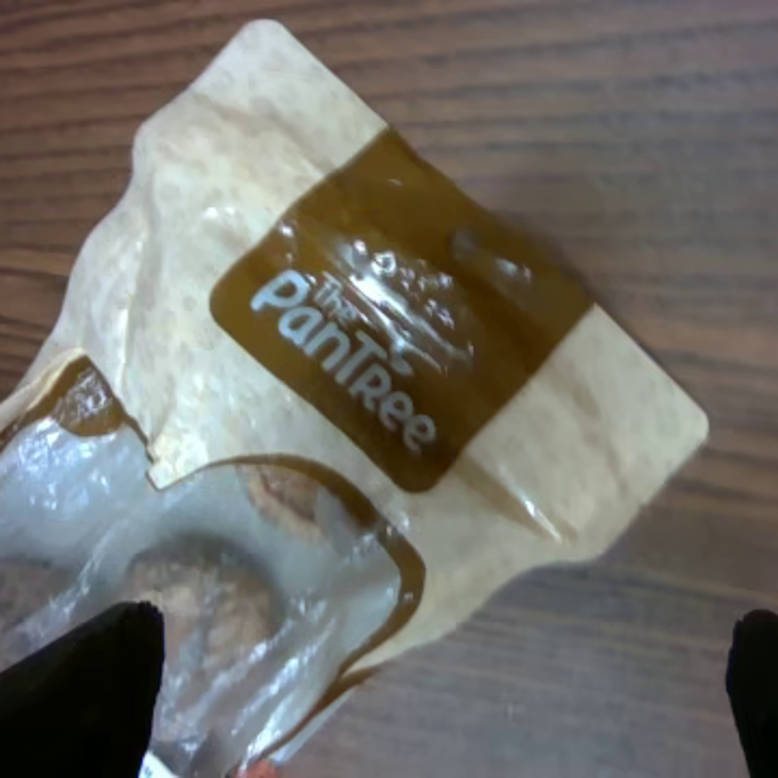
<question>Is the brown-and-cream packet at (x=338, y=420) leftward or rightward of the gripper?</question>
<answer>The answer is left.</answer>
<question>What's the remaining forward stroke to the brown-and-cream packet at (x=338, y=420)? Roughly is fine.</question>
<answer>It's 0.07 m.</answer>
